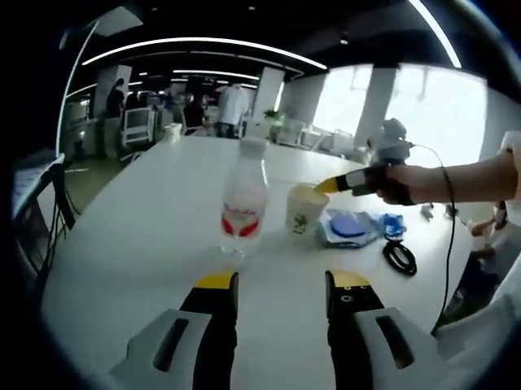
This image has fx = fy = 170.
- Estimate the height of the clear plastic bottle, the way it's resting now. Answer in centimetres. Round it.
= 17
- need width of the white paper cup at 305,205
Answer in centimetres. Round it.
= 6
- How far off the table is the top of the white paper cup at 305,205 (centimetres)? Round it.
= 10
